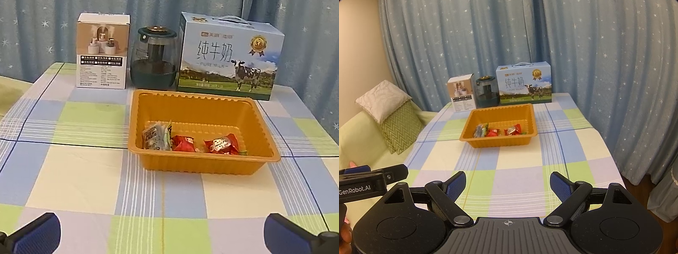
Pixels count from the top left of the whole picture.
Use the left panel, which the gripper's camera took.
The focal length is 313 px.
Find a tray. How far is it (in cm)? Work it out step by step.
Location: (266, 146)
Edge pixels: (129, 129), (271, 137)
Span in the image = sqrt((271 - 129)**2 + (137 - 129)**2) = 142 px
Actual span ~ 27.9 cm
Depth = focal length * actual span / span in the image = 313 * 27.9 / 142 = 61.5 cm
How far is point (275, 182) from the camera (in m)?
0.583
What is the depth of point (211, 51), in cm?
79.8
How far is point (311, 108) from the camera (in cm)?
105.4
